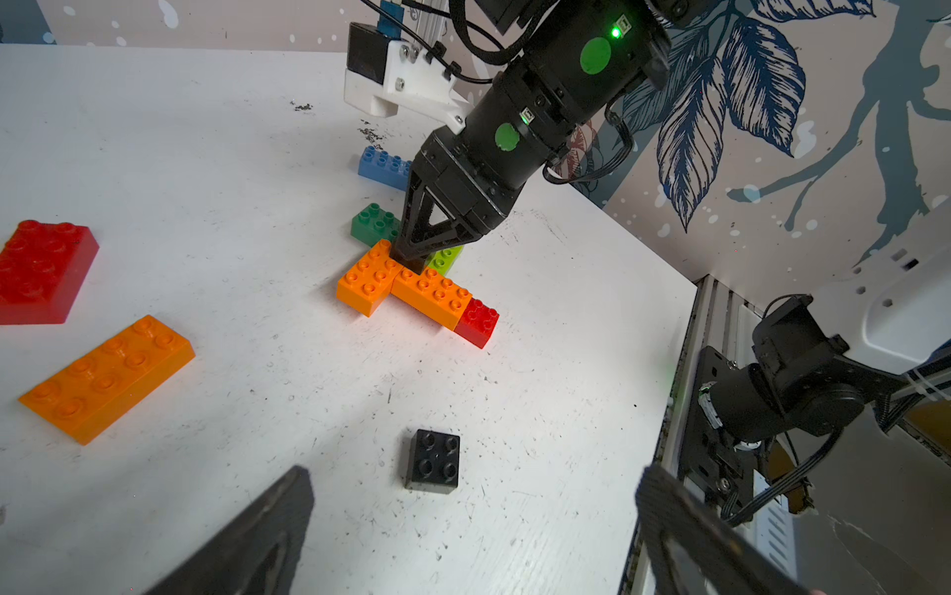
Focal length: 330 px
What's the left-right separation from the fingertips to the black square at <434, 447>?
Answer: Left 27 mm
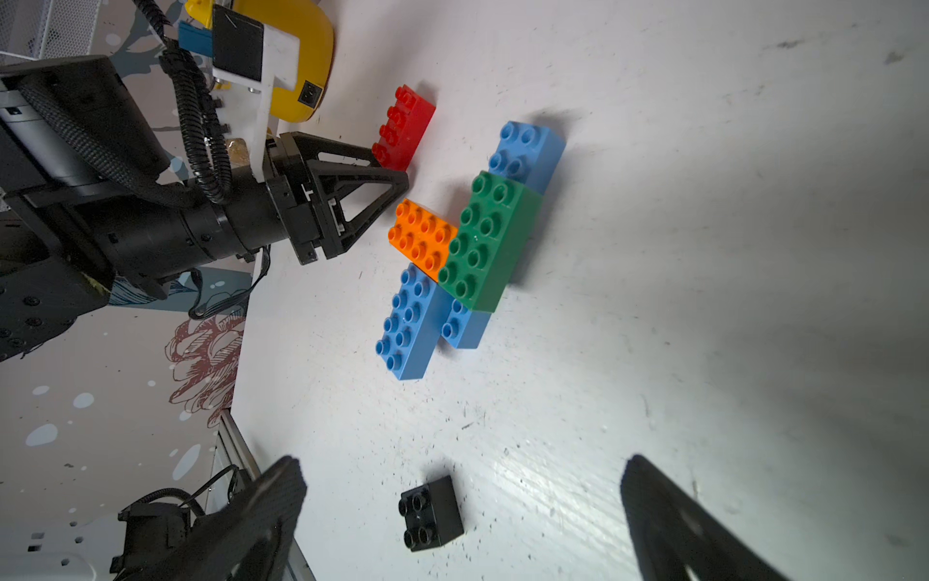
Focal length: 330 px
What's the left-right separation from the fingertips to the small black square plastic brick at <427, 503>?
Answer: Left 22 mm
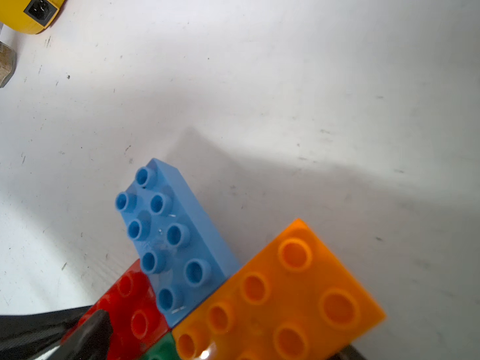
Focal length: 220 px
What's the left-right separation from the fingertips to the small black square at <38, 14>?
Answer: Left 219 mm
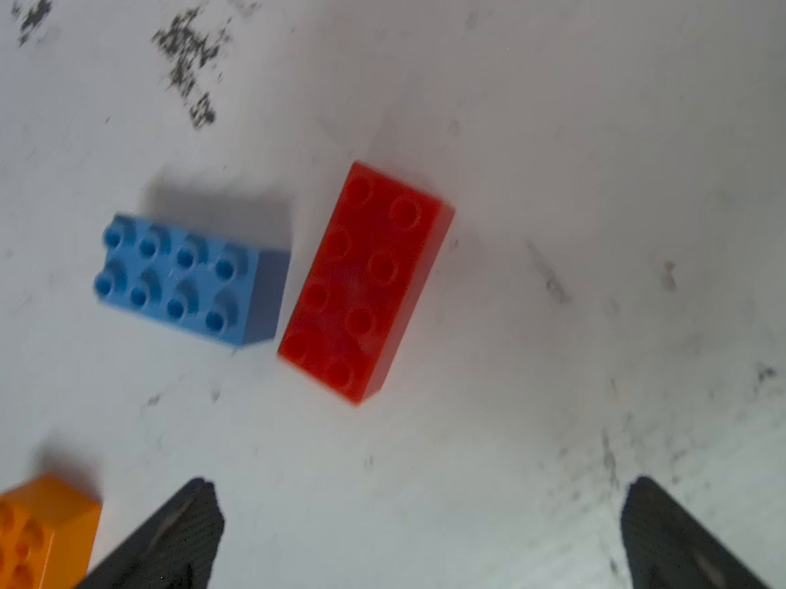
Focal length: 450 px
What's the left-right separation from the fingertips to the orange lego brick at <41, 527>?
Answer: Left 142 mm
